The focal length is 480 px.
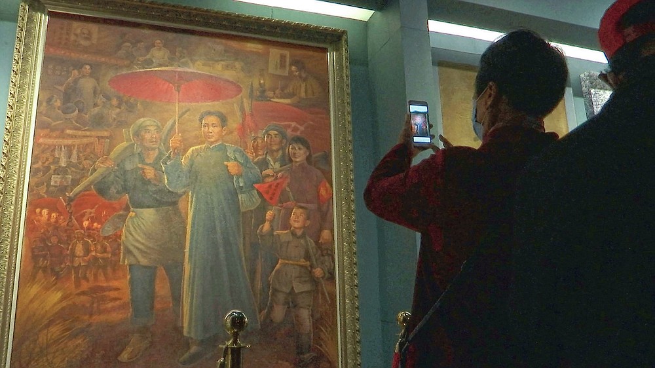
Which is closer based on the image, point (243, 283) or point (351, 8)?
point (243, 283)

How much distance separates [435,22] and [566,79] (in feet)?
6.97

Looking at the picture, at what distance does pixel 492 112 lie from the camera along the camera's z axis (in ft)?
4.17

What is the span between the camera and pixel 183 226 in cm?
243

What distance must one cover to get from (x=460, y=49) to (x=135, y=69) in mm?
2107

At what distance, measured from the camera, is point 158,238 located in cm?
237

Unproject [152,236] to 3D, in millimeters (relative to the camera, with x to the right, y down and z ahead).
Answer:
(-866, 257, 2363)

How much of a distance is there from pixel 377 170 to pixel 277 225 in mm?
1359

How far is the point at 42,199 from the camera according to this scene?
224cm

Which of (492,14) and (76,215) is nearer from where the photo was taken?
(76,215)

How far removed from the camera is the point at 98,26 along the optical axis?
8.21 ft

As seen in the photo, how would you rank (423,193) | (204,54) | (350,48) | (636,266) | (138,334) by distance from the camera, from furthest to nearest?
(350,48)
(204,54)
(138,334)
(423,193)
(636,266)

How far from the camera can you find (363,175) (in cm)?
292

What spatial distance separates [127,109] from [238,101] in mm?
578

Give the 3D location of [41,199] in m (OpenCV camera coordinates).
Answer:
(-1.34, 0.07, 2.24)

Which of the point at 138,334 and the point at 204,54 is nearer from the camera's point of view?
the point at 138,334

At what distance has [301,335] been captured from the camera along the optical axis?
8.21ft

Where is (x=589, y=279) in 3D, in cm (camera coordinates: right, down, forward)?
(42, 15, 76)

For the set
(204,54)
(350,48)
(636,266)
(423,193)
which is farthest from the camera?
(350,48)

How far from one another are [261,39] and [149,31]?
24.3 inches

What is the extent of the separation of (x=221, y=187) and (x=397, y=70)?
1.23 meters

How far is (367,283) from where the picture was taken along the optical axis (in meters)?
2.78

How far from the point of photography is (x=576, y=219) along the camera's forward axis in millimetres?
774
